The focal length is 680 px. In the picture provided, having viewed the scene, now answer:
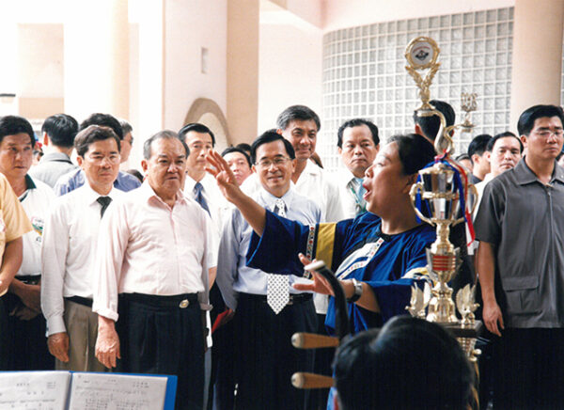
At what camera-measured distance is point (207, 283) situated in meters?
3.22

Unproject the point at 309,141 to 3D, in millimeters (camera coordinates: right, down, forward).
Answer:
(161, -368, 3973)

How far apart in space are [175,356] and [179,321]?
6.1 inches

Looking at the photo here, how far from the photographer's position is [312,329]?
3279mm

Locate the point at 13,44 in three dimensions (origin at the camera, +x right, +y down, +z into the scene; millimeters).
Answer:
(-3836, -2291, 9789)

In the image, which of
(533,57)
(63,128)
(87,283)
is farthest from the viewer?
(533,57)

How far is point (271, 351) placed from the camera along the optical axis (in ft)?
10.5

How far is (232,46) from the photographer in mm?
9227

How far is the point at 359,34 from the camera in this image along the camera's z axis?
11023 millimetres

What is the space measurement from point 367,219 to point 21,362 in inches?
73.9

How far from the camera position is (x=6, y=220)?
3.02 meters

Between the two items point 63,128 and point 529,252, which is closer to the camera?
point 529,252

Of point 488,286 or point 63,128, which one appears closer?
point 488,286

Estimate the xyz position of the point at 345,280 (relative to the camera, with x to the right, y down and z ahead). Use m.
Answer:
(0.18, 0.21, 1.92)

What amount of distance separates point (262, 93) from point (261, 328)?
10182mm

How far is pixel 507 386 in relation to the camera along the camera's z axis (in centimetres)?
328

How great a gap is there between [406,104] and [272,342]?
7977 millimetres

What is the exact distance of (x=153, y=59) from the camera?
779 cm

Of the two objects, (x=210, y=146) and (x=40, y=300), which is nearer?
(x=40, y=300)

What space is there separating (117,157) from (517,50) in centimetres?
545

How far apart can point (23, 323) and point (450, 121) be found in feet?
7.53

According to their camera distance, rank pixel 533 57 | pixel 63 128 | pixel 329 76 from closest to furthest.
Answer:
pixel 63 128 → pixel 533 57 → pixel 329 76

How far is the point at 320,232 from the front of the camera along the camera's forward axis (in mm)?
2385
